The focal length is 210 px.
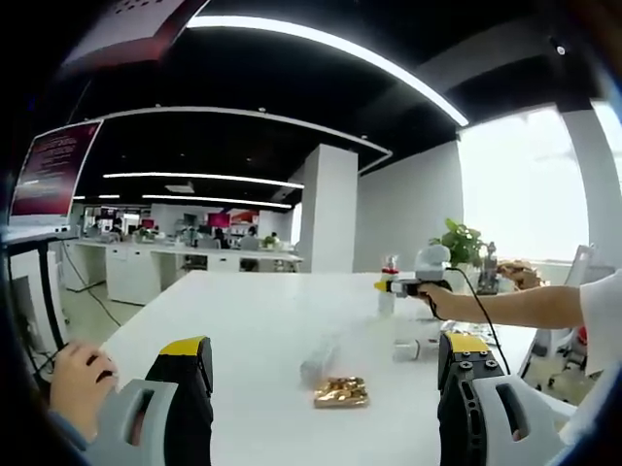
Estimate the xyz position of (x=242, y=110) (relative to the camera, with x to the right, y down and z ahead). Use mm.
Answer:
(-1042, -1783, 2162)

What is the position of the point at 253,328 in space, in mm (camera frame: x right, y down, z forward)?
(-139, 173, 382)

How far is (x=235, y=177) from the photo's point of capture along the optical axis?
4385 millimetres

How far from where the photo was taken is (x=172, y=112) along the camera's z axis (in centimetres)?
193.6

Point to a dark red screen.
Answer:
(53, 167)

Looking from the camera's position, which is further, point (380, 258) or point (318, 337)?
point (380, 258)

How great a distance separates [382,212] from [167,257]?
3737mm

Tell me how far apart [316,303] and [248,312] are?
0.217 metres

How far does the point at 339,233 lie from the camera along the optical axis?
123.69 inches

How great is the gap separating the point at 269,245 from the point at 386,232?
3.029m

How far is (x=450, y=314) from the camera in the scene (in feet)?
1.137

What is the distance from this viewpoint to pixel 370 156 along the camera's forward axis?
354.0cm

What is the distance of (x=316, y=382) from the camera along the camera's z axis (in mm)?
223

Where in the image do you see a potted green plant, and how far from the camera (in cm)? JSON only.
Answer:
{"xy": [463, 243], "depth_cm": 90.4}

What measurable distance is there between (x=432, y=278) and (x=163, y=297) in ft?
2.286

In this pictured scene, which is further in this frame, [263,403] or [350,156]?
[350,156]

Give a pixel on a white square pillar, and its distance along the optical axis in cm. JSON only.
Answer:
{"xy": [328, 210], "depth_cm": 308.1}

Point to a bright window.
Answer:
[524,194]

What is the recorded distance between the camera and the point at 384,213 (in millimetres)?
3626

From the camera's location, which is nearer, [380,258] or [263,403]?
[263,403]

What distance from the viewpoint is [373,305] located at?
2.018ft
